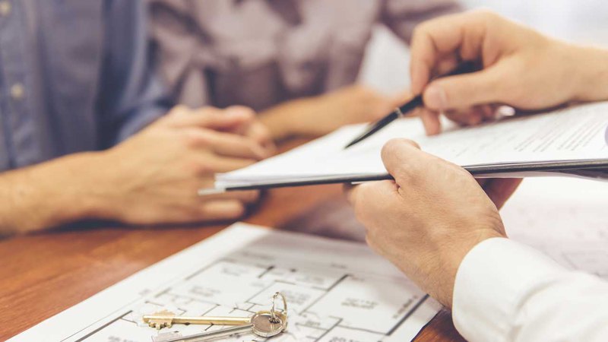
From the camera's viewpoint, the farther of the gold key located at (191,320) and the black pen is the black pen.
